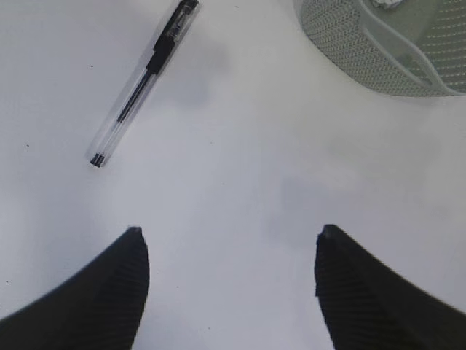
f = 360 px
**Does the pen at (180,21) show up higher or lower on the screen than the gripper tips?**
Higher

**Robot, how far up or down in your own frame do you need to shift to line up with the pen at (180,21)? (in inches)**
2.2 inches up

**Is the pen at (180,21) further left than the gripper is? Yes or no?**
Yes

